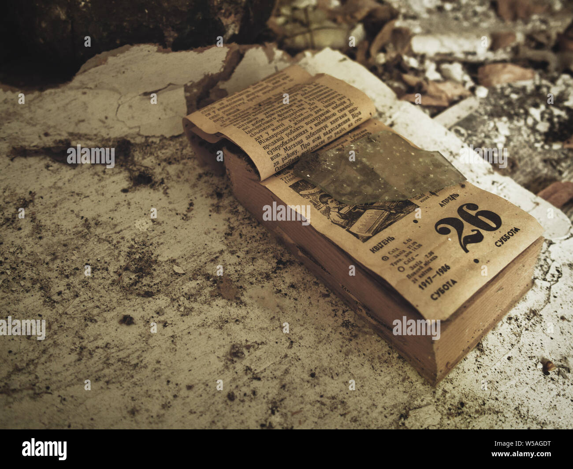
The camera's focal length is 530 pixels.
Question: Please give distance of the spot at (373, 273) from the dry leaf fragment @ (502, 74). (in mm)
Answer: Best guess: 204 mm.

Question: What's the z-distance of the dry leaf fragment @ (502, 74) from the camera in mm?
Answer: 324 mm.

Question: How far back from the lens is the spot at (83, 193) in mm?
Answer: The camera is 242 mm from the spot at (83, 193).

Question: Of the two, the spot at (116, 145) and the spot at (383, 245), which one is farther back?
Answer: The spot at (116, 145) sits farther back.

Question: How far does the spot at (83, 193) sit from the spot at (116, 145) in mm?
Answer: Just about 30 mm.

